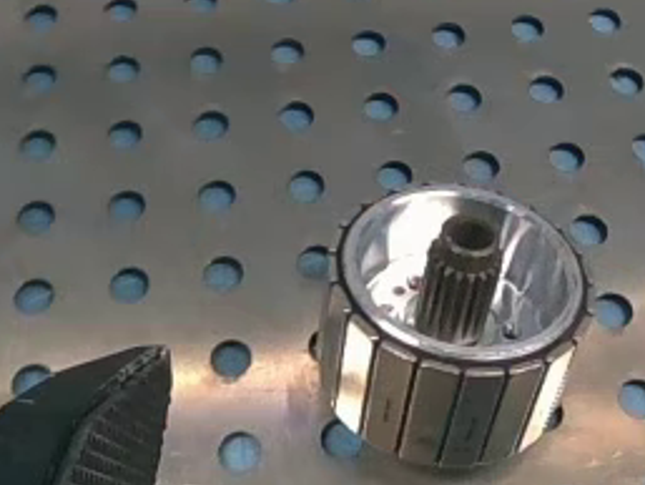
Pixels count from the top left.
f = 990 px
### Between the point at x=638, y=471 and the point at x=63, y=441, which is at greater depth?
the point at x=638, y=471

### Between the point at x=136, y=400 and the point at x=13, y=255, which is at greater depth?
the point at x=13, y=255

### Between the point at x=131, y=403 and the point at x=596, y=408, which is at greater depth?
the point at x=596, y=408

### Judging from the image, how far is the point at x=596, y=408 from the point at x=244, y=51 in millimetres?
116 millimetres

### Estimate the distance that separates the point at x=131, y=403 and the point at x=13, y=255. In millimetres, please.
128 millimetres

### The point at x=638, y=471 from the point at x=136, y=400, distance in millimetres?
122 millimetres

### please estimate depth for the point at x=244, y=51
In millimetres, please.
238 millimetres

